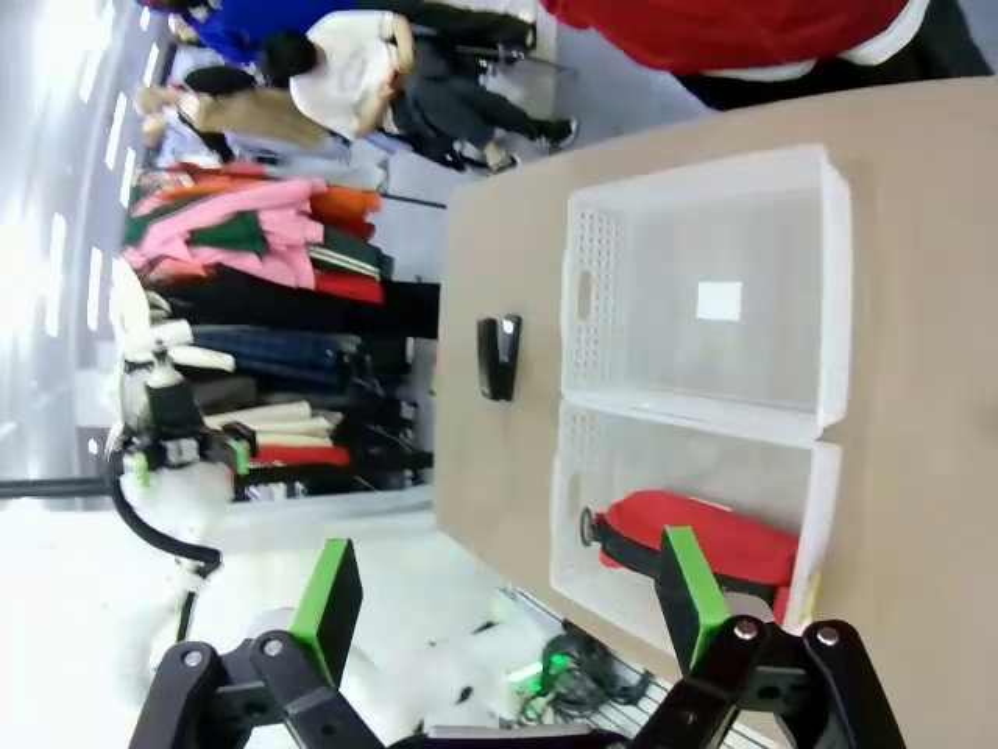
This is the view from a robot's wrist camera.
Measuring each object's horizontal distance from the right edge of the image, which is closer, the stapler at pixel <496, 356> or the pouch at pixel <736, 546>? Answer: the pouch
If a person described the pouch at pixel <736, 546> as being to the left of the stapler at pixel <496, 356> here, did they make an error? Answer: yes
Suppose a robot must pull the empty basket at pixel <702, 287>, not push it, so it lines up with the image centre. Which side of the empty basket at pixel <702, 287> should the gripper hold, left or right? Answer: left
